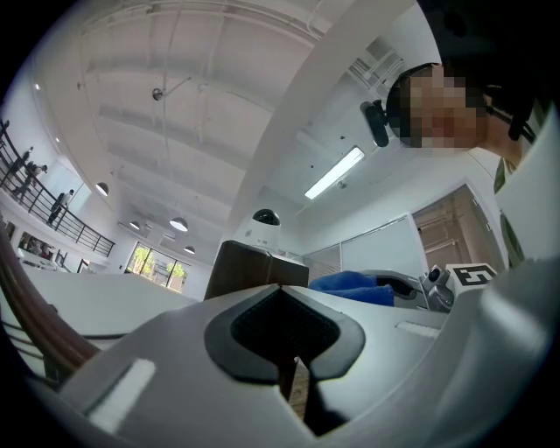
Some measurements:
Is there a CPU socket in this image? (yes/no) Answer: No.
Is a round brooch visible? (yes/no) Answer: No.
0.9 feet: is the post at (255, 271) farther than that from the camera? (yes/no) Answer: No.
